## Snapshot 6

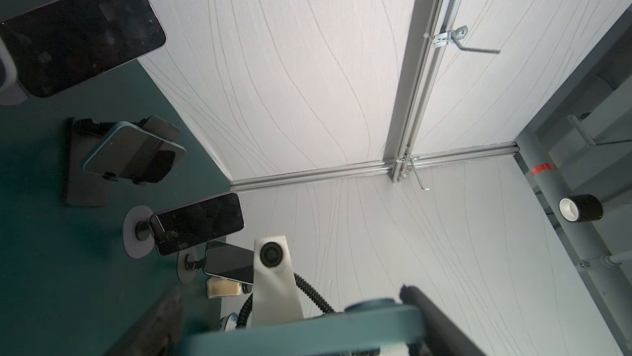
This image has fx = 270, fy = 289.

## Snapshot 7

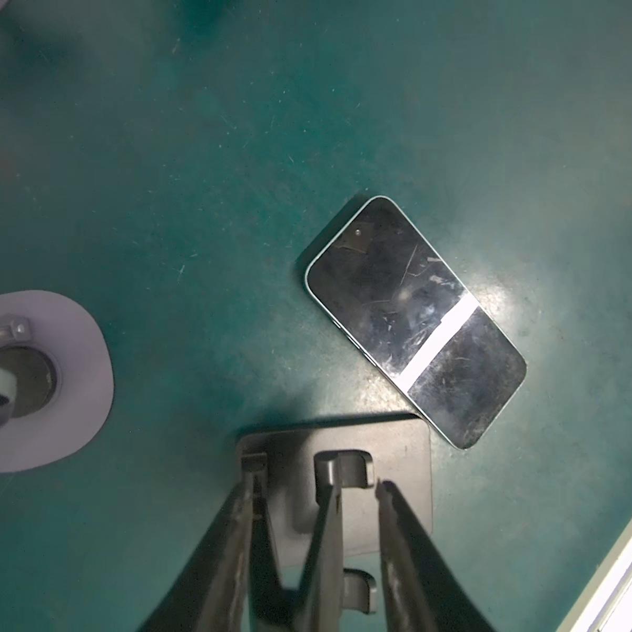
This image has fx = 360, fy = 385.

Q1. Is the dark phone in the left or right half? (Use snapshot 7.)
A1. right

